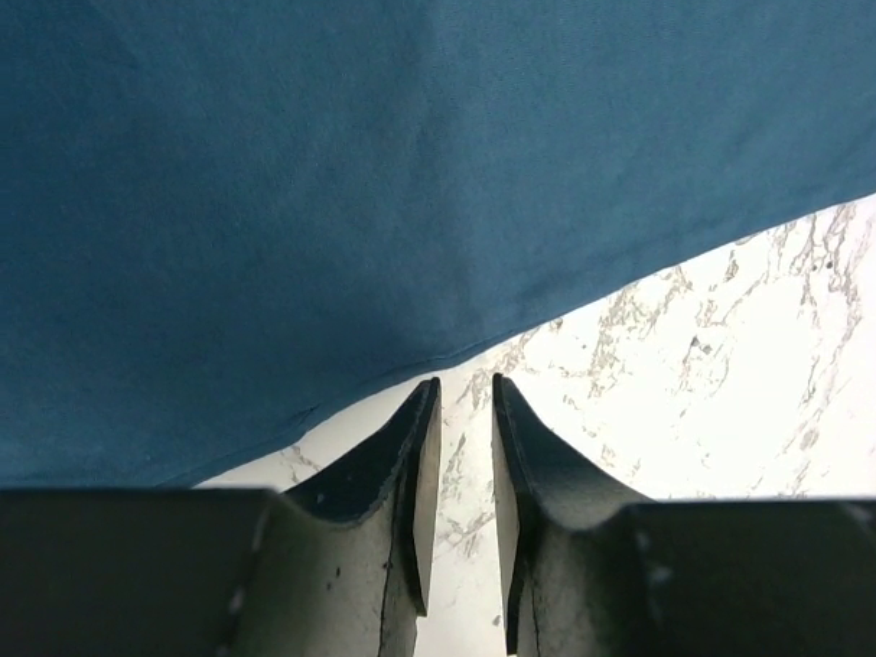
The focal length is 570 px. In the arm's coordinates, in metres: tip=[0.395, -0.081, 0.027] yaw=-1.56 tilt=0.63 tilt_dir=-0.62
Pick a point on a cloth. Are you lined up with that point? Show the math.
Cloth: at (293, 189)
Spot straight below the gripper: (443, 367)
Offset right in the image ≈ -0.036 m
Offset up in the image ≈ 0.053 m
Image right, in the arm's axes = (cos(yaw), sin(yaw)) = (cos(-1.56), sin(-1.56)) = (0.011, -1.000)
Image up, in the arm's axes = (-sin(yaw), cos(yaw)) = (1.000, 0.011)
Move = offset right × image right + offset up × image up = -0.036 × (0.011, -1.000) + 0.053 × (1.000, 0.011) = (0.053, 0.037) m
Target = tip + move = (0.395, -0.081) + (0.053, 0.037) = (0.448, -0.044) m
Distance to move = √(0.053² + 0.037²) = 0.065 m
Lined up (within 0.02 m)? 0.065 ≥ 0.02, so no
